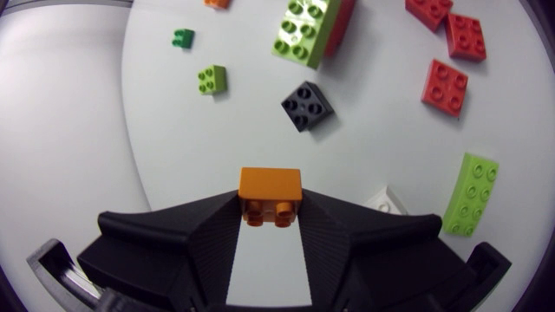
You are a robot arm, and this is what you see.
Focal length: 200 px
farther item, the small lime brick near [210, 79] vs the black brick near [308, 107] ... The small lime brick
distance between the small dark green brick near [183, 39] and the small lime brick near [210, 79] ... 110 mm
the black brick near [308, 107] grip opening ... 34 mm
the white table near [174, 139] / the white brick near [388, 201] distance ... 337 mm
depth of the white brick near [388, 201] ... 125 mm
